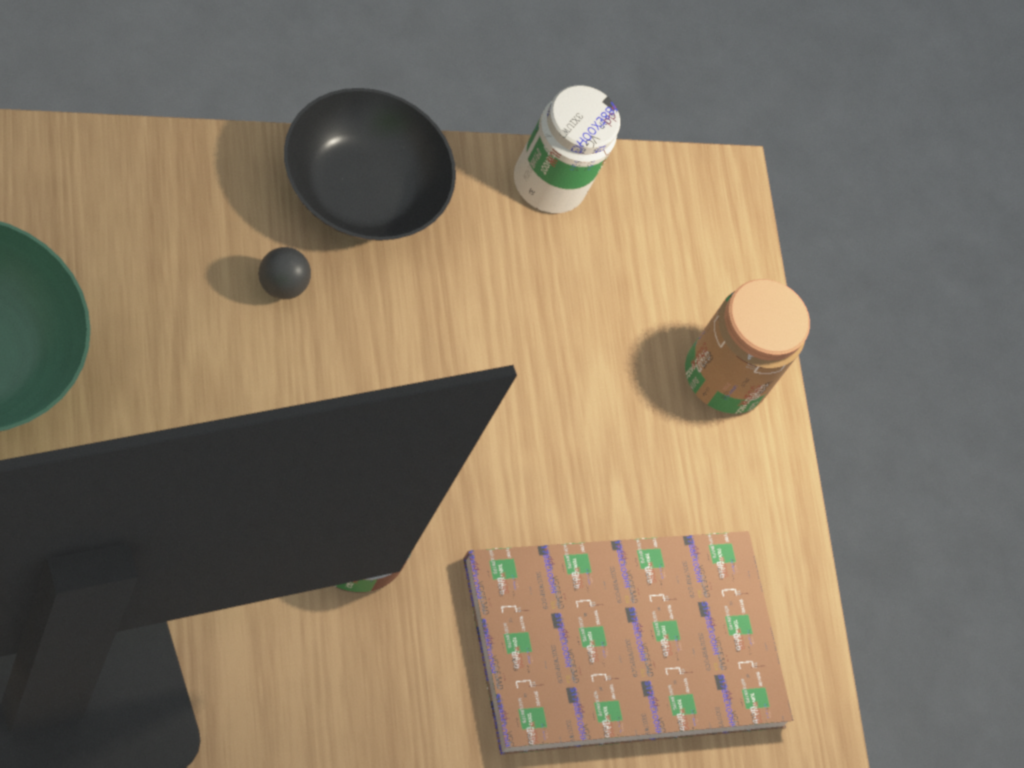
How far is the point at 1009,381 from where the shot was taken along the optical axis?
3.372 m

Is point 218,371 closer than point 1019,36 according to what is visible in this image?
Yes

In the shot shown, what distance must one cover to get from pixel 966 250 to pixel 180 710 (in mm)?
1616

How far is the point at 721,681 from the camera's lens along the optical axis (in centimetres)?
222.5

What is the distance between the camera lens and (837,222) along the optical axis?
341.0cm

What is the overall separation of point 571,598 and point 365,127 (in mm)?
448

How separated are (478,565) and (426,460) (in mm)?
327

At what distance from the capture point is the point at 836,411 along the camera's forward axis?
3.286 meters

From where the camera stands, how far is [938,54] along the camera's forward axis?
11.715 ft

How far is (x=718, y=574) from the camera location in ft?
7.439

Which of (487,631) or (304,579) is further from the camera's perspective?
(487,631)

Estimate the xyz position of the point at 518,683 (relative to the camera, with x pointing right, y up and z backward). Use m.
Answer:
(0.005, -0.231, -2.177)

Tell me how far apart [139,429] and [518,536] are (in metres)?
0.313

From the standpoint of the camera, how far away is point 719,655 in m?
2.235

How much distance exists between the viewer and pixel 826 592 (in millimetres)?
2307

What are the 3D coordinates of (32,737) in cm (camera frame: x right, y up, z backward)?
(-35.1, -25.8, -206.1)

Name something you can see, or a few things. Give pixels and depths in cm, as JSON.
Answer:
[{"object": "ball", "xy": [284, 273], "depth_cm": 225.9}, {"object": "jar", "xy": [747, 346], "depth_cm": 226.7}]
